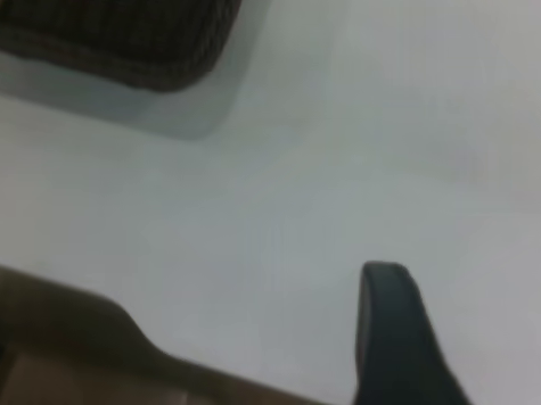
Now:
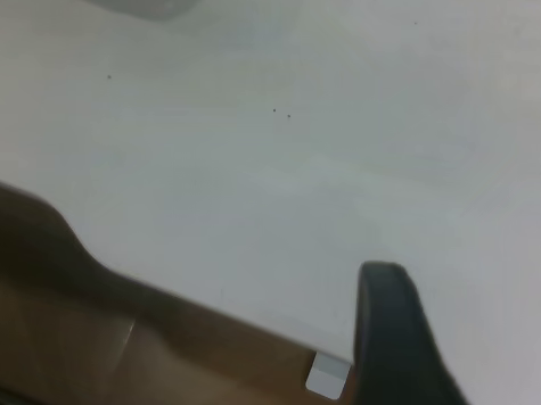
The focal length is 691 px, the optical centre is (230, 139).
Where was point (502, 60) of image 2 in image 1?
[484, 152]
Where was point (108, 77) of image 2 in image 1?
[156, 193]
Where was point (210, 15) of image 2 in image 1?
[235, 133]
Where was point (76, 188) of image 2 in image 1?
[136, 289]
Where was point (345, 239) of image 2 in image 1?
hidden
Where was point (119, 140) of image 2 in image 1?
[168, 245]
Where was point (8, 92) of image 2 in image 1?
[75, 212]
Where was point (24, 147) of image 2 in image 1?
[91, 257]
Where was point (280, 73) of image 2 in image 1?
[297, 177]
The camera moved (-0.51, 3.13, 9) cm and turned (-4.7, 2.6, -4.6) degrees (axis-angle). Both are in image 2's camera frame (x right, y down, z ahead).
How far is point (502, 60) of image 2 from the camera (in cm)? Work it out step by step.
In image 1: (484, 152)
Lens distortion: small
Without the rotation = (484, 152) rotated by (4.7, -2.6, 4.6) degrees = (450, 114)
Parallax in y = 114 - 60 = 54 px
Pixels from centre = 114 - 139 = -25 px
Depth = (focal length * move down - pixels from centre * move ahead) / parallax = (691 * 3.13 - (-25) * 9) / 54 = (2162.83 - (-225)) / 54 = 2387.83 / 54 = 44.2 cm
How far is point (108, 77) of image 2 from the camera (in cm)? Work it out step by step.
In image 1: (156, 193)
Lens distortion: small
Without the rotation = (156, 193) rotated by (4.7, -2.6, 4.6) degrees = (123, 129)
Parallax in y = 129 - 77 = 52 px
Pixels from centre = 129 - 139 = -10 px
Depth = (focal length * move down - pixels from centre * move ahead) / parallax = (691 * 3.13 - (-10) * 9) / 52 = (2162.83 - (-90)) / 52 = 2252.83 / 52 = 43.3 cm
